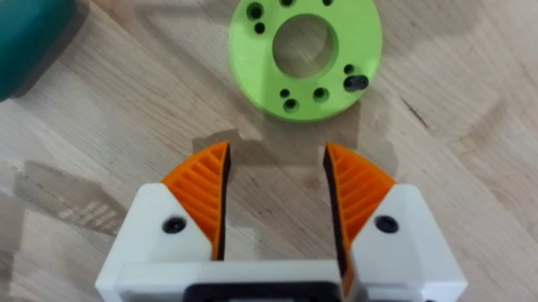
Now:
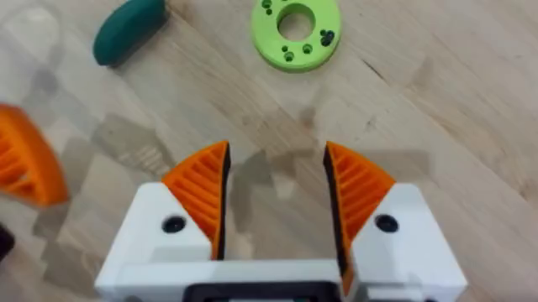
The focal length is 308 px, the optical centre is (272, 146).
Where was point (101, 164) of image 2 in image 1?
[37, 221]
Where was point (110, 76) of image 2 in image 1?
[13, 110]
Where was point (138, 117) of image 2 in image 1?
[72, 166]
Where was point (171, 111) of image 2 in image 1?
[119, 161]
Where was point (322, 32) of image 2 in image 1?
[348, 68]
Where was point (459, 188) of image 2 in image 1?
[487, 258]
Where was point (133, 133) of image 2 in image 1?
[71, 187]
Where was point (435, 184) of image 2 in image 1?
[459, 254]
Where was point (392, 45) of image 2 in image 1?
[452, 78]
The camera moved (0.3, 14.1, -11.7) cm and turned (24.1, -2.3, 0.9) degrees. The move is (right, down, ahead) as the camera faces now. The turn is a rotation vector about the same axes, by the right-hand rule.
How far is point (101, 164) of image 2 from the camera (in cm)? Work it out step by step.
Match in image 1: (37, 221)
Lens distortion: small
Corrected for the turn = (37, 221) rotated by (-24.1, 2.3, -0.9) degrees = (9, 384)
Disparity in y = 384 − 164 = 220 px
Pixels from centre = 384 − 146 = 238 px
Depth = (focal length × move down − pixels from centre × move ahead) ÷ disparity = (308 × 14.1 − 238 × (-11.7)) ÷ 220 = (4342.8 − (-2784.6)) ÷ 220 = 7127.4 ÷ 220 = 32.4 cm
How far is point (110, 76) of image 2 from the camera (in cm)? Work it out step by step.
Match in image 1: (13, 110)
Lens distortion: small
Corrected for the turn = (13, 110) rotated by (-24.1, 2.3, -0.9) degrees = (23, 246)
Disparity in y = 246 − 76 = 170 px
Pixels from centre = 246 − 146 = 100 px
Depth = (focal length × move down − pixels from centre × move ahead) ÷ disparity = (308 × 14.1 − 100 × (-11.7)) ÷ 170 = (4342.8 − (-1170)) ÷ 170 = 5512.8 ÷ 170 = 32.4 cm
